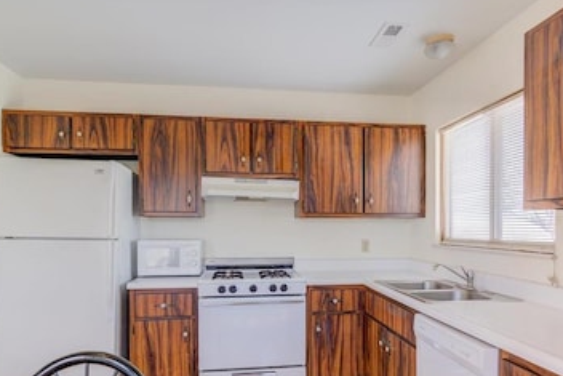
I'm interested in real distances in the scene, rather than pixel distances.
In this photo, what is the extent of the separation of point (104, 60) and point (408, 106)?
251cm

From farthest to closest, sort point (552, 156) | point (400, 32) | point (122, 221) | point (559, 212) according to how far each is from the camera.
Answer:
point (122, 221) > point (400, 32) > point (559, 212) > point (552, 156)

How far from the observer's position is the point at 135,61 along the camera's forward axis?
3.26m

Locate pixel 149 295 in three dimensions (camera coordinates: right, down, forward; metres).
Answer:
(-0.92, 0.76, 3.08)

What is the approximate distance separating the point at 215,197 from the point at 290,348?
1334 millimetres

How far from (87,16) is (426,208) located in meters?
2.72

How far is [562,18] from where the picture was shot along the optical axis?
1633 mm

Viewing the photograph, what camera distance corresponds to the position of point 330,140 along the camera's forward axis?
352 centimetres

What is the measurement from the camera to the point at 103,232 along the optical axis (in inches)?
116

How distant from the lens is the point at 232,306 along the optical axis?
10.1 ft

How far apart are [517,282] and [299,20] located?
6.17 feet

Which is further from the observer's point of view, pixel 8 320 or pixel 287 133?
pixel 287 133

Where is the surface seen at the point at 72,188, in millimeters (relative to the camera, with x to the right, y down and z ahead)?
(-1348, 14, 2953)

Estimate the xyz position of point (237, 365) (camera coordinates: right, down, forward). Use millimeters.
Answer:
(-308, 1277, 3059)

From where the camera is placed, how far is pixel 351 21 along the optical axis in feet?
8.29

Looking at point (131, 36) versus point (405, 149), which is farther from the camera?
point (405, 149)

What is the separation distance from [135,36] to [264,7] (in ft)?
2.98

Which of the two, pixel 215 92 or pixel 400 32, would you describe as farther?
pixel 215 92

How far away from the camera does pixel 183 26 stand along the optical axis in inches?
105

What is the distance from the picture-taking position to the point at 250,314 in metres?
3.10

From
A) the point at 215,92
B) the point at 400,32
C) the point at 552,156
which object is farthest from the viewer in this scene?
the point at 215,92

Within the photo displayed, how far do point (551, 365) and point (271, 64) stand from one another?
2.61 meters

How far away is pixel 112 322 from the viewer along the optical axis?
2.90 meters
